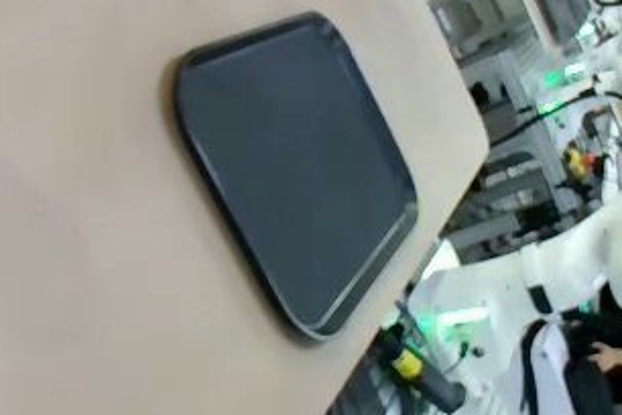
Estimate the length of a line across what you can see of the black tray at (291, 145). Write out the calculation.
Real size ~ 26.1 cm
Opposite edges: (238, 37), (365, 292)
Size in pixels = sqrt((365 - 238)**2 + (292 - 37)**2) = 285 px
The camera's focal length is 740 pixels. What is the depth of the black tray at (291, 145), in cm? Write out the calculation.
Depth = focal length * real size / size in pixels = 740 * 26.1 / 285 = 67.8 cm
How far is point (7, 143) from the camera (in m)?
0.396
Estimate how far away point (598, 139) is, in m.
2.571
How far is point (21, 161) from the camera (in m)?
0.403
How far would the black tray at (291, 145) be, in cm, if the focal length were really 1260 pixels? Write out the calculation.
Depth = focal length * real size / size in pixels = 1260 * 26.1 / 285 = 115.4 cm
